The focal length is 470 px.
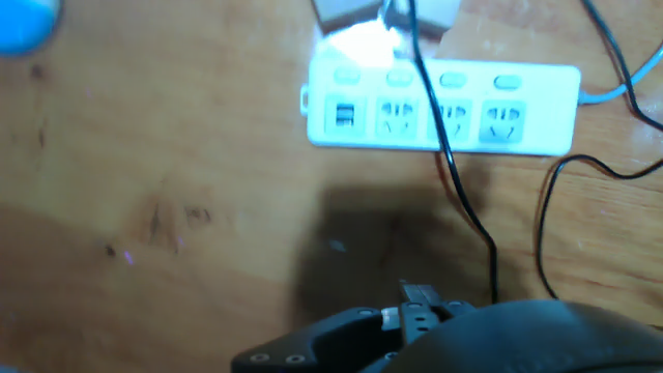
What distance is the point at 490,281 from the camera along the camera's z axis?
0.430m

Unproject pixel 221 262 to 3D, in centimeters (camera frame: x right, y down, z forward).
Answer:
(-11.0, 7.0, 44.1)

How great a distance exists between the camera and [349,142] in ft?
1.267

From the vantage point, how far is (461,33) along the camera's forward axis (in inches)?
15.58

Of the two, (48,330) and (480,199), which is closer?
(480,199)

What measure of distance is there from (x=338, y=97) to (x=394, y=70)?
4.9 cm

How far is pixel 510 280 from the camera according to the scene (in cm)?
42.9

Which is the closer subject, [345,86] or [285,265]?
[345,86]

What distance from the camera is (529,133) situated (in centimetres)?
37.6

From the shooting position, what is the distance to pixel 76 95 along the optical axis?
41.9 cm

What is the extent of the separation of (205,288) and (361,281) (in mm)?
148

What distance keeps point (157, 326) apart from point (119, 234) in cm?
9.6

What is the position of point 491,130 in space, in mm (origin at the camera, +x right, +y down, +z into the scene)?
(123, -47, 377)

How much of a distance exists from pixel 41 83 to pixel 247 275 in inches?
9.86

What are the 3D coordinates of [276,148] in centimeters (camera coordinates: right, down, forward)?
(-5.6, -3.6, 42.1)

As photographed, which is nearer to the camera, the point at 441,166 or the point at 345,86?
the point at 345,86

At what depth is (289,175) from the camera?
1.391 ft

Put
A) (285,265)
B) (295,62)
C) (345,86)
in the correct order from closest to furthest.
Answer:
(345,86), (295,62), (285,265)

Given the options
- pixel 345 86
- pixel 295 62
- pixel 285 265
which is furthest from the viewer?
pixel 285 265

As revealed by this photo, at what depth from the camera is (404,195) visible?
1.384 ft

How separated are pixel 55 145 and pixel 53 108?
1.32 inches

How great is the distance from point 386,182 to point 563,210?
0.516 feet

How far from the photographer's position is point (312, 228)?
43.1cm
